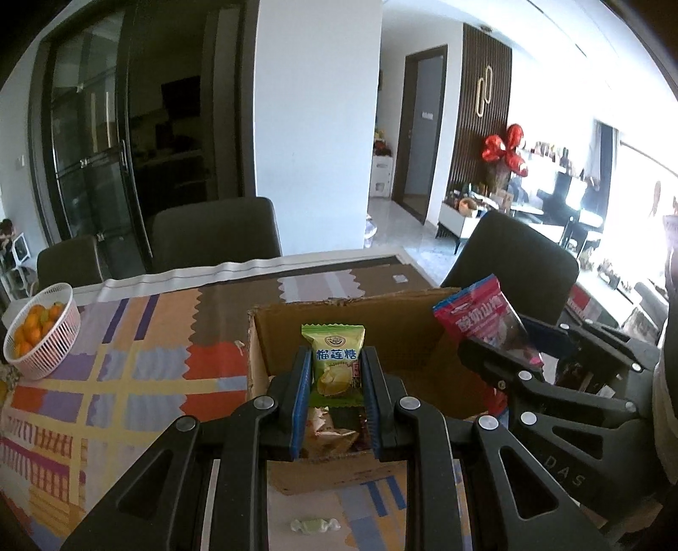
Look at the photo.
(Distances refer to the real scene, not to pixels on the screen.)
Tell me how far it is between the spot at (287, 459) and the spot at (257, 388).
~13.7 cm
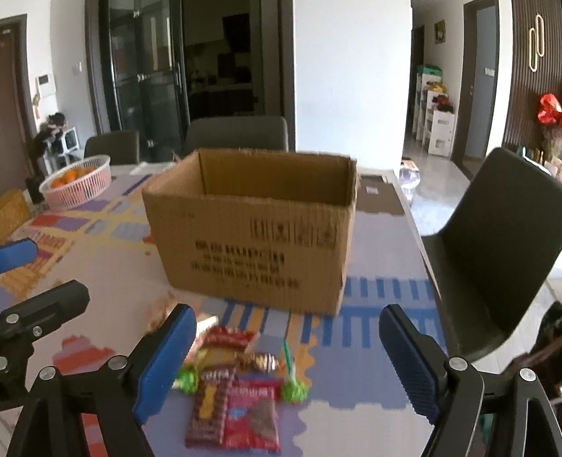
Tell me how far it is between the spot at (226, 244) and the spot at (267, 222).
~6.0 cm
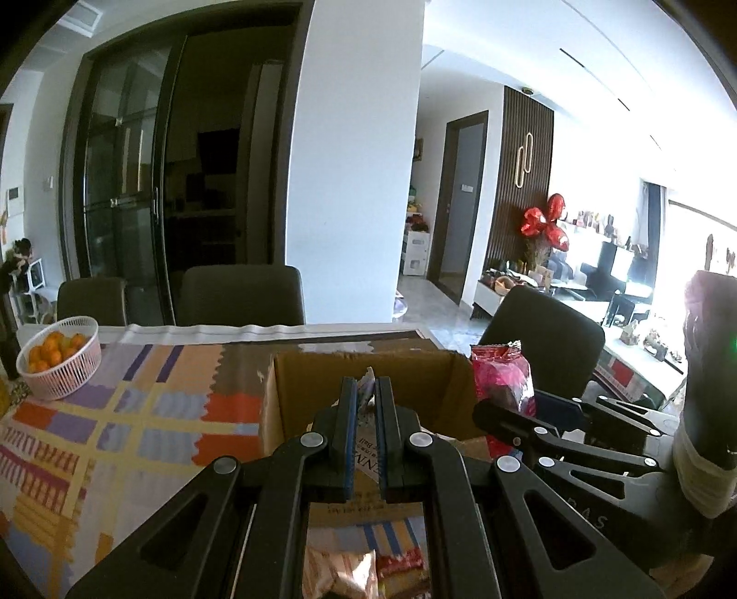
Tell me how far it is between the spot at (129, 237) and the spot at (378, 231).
~147.2 cm
